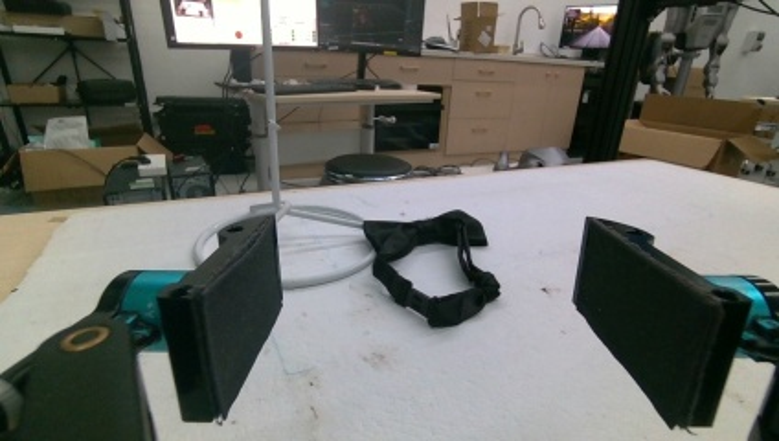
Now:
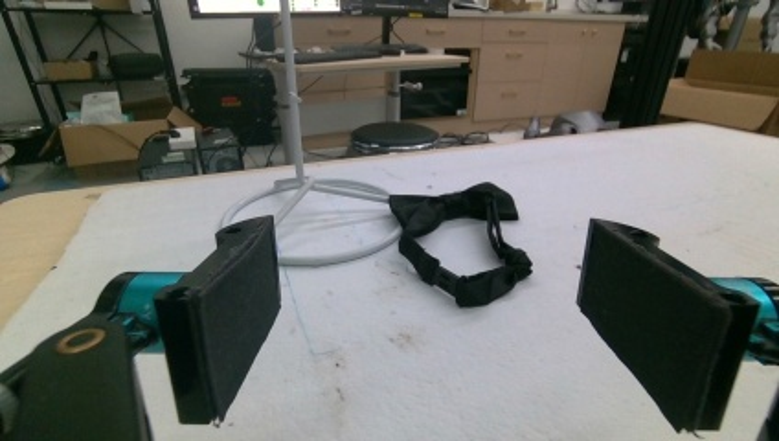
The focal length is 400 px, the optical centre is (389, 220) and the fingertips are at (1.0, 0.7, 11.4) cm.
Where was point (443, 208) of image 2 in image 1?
[416, 234]
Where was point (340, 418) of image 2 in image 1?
[314, 435]
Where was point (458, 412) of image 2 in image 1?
[430, 427]
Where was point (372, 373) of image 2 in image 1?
[345, 391]
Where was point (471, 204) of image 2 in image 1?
[442, 231]
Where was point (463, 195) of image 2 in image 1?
[435, 222]
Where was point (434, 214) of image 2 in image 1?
[407, 239]
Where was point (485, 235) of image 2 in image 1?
[455, 259]
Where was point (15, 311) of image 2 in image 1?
out of view
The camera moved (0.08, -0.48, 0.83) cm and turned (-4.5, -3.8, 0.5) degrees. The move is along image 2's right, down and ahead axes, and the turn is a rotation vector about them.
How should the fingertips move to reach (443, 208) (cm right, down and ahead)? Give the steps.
Match in image 1: (416, 234)
Lens distortion: small
Without the rotation = (416, 234) rotated by (4.5, 3.8, -0.5) degrees = (443, 202)
Parallax in y = 202 - 208 = -6 px, too small to triangulate
Estimated depth: about 29.5 cm
Right of the camera = (x - centre x) * depth / focal length = (443 - 389) * 29.5 / 400 = 4.0 cm
Down from the camera = (y - centre y) * depth / focal length = (208 - 220) * 29.5 / 400 = -0.9 cm
From the fingertips = (right, down, depth) - fingertips = (4.0, -0.9, 29.5) - (1.0, 0.7, 11.4) = (3.0, -1.6, 18.1) cm
Between the fingers? no
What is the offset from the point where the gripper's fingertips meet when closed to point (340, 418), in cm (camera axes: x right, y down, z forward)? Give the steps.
Match in image 1: (314, 435)
Lens distortion: small
Without the rotation = (314, 435) rotated by (4.5, 3.8, -0.5) degrees = (345, 395)
Parallax in y = 395 - 418 = -23 px
Pixels from centre = 395 - 220 = 175 px
Depth = (focal length * move down - pixels from centre * move ahead) / parallax = (400 * (-0.48) - 175 * 0.83) / (-23) = (-192 - 145.25) / (-23) = -337.25 / (-23) = 14.7 cm
Right of the camera = (x - centre x) * depth / focal length = (340 - 389) * 14.7 / 400 = -1.8 cm
Down from the camera = (y - centre y) * depth / focal length = (418 - 220) * 14.7 / 400 = 7.3 cm
From the fingertips = (right, down, depth) - fingertips = (-1.8, 7.3, 14.7) - (1.0, 0.7, 11.4) = (-2.8, 6.6, 3.3) cm
Between the fingers? no
